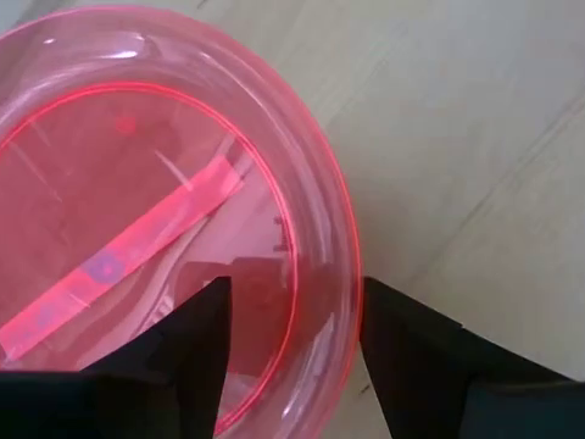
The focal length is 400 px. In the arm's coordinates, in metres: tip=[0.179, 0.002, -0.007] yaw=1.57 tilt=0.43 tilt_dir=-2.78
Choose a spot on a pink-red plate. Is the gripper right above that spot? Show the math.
Pink-red plate: at (106, 209)
Where the gripper would land: (295, 287)
Offset right in the image: about -0.063 m
Offset up in the image: about 0.025 m
Image right, in the arm's axes = (cos(yaw), sin(yaw)) = (cos(1.57), sin(1.57)) = (0.001, 1.000)
Image up, in the arm's axes = (-sin(yaw), cos(yaw)) = (-1.000, 0.001)
Move = offset right * image right + offset up * image up = -0.063 * (0.001, 1.000) + 0.025 * (-1.000, 0.001) = (-0.025, -0.063) m
Target = tip + move = (0.179, 0.002) + (-0.025, -0.063) = (0.154, -0.061) m
Length of the move = sqrt((-0.025)^2 + (-0.063)^2) = 0.068 m
Lined up (within 0.02 m)? 0.068 >= 0.02, so no
